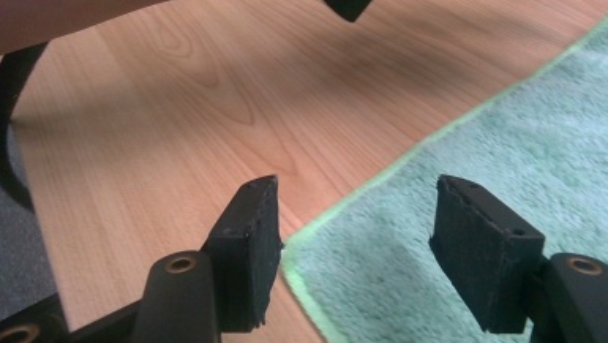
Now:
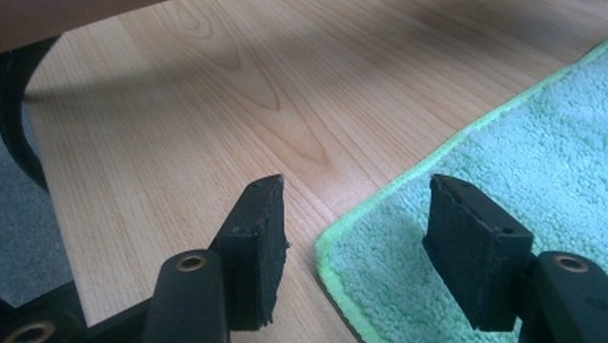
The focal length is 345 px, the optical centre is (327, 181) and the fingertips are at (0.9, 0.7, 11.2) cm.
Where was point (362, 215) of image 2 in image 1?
[325, 222]
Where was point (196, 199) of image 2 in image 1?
[174, 210]
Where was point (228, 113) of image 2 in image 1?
[205, 127]
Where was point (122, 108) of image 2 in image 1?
[104, 123]
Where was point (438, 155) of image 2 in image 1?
[398, 165]
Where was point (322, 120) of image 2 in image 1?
[293, 134]
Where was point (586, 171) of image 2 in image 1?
[529, 178]
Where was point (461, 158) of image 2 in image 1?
[417, 168]
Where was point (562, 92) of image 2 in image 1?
[512, 106]
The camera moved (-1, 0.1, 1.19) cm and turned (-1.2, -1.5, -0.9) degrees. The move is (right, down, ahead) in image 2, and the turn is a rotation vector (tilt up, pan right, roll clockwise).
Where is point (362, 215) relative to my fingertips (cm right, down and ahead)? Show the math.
Match in image 1: (325, 222)
Lens distortion: small
Corrected for the turn = (325, 222) rotated by (1.2, 1.5, 0.9) degrees = (333, 215)
Parallax in x = 333 - 362 = -29 px
Pixels from centre = 333 - 327 = 6 px
Depth = (focal length · move right - pixels from centre · move ahead) / parallax = (345 · (-1) - 6 · 1.19) / (-29) = (-345 - 7.14) / (-29) = -352.14 / (-29) = 12.1 cm
Right of the camera = (x - centre x) · depth / focal length = (362 - 327) · 12.1 / 345 = 1.2 cm
Down from the camera = (y - centre y) · depth / focal length = (215 - 181) · 12.1 / 345 = 1.2 cm
From the fingertips = (right, down, depth) - fingertips = (1.2, 1.2, 12.1) - (0.9, 0.7, 11.2) = (0.3, 0.5, 0.9) cm
Between the fingers? maybe
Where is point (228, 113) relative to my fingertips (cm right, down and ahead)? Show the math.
Match in image 1: (205, 127)
Lens distortion: small, but the parallax is too slight for a reliable depth
Depth ≈ 16.2 cm
Right of the camera = (x - centre x) · depth / focal length = (228 - 327) · 16.2 / 345 = -4.6 cm
Down from the camera = (y - centre y) · depth / focal length = (113 - 181) · 16.2 / 345 = -3.2 cm
From the fingertips = (right, down, depth) - fingertips = (-4.6, -3.2, 16.2) - (0.9, 0.7, 11.2) = (-5.5, -3.9, 5.0) cm
Between the fingers? no
